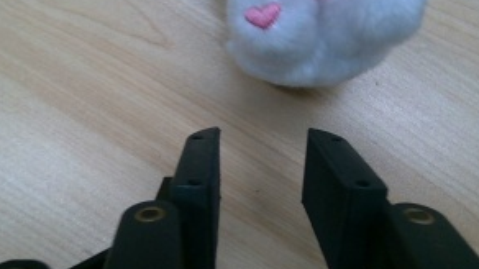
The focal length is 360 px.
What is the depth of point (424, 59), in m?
0.13
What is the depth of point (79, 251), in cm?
12.8
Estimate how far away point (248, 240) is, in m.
0.13
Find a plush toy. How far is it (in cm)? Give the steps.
Pixel: (327, 4)
Endpoints: (228, 18), (420, 18)
Size in pixels = 420 - 228 = 192 px
Physical size ≈ 4.7 cm
Depth = focal length * physical size / size in pixels = 360 * 4.7 / 192 = 8.8 cm
